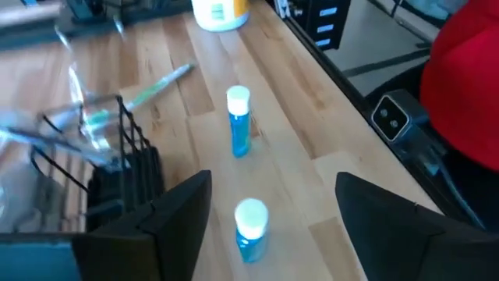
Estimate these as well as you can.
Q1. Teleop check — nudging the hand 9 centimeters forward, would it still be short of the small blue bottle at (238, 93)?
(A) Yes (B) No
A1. (A)

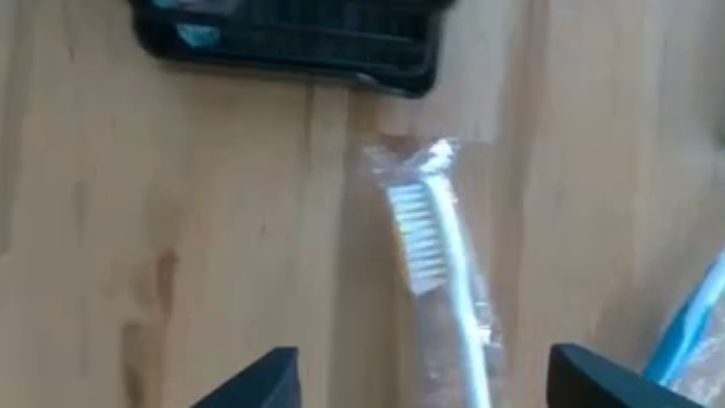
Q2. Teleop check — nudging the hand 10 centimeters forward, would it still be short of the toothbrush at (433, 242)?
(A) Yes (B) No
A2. (B)

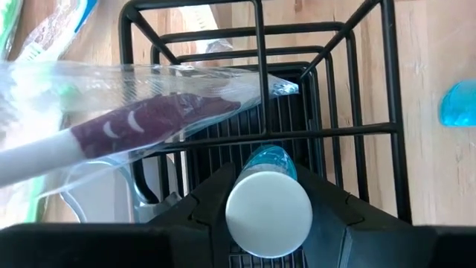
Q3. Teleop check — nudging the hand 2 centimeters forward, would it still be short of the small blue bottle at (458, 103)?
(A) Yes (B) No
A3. (A)

